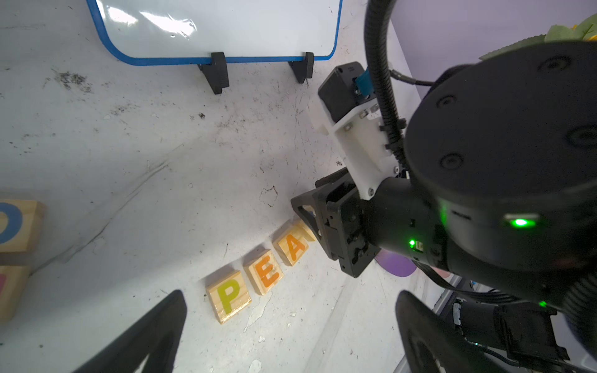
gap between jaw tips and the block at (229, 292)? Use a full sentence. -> Distance from the claw tips to the block at (229, 292) is estimated at 111 millimetres.
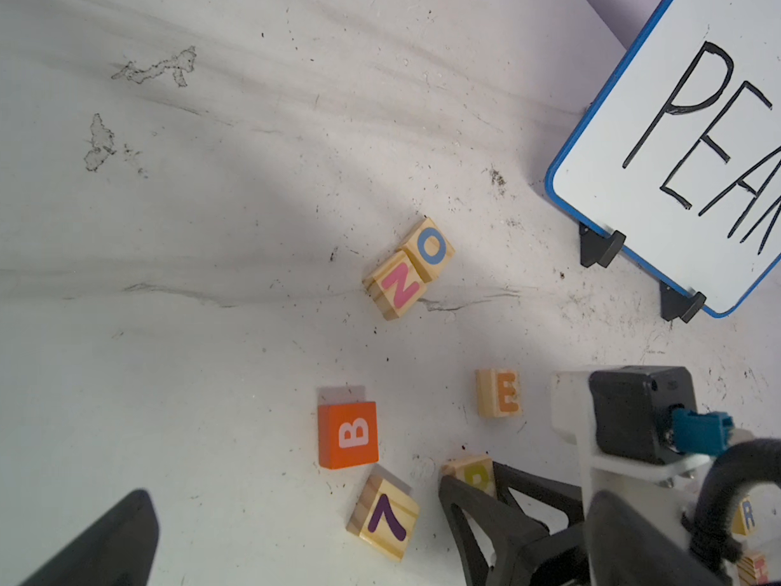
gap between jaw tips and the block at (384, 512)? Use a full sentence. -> Distance from the claw tips to the block at (384, 512) is estimated at 148 millimetres.
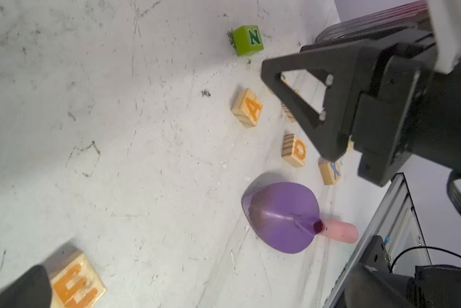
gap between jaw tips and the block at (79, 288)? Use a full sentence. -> Distance from the claw tips to the block at (79, 288) is estimated at 125 millimetres.
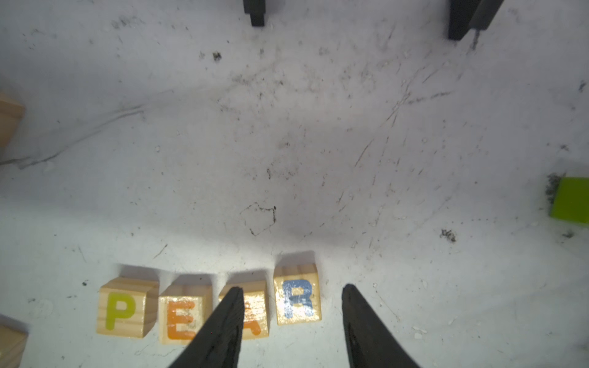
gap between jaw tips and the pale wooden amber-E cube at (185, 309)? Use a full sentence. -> Distance from the claw tips to the pale wooden amber-E cube at (185, 309) is estimated at 83 millimetres.
